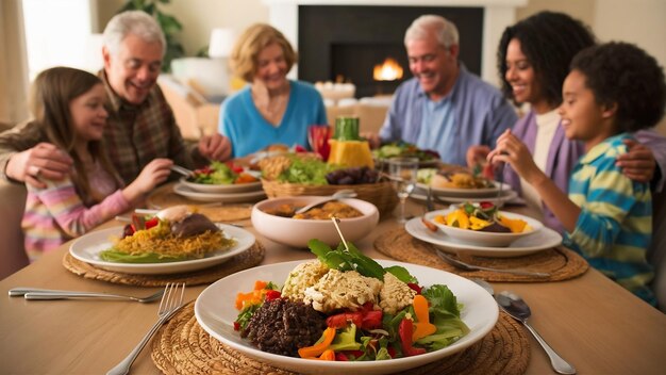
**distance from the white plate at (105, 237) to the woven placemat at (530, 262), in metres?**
About 0.685 metres.

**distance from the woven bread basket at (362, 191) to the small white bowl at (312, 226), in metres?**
About 0.278 metres.

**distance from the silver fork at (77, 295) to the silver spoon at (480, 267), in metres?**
About 0.592 metres.

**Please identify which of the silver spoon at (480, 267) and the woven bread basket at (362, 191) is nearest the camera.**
It looks like the silver spoon is nearer.

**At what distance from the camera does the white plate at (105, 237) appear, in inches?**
The white plate at (105, 237) sits about 59.7 inches away.

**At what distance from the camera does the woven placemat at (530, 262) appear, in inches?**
Looks like 57.4 inches.

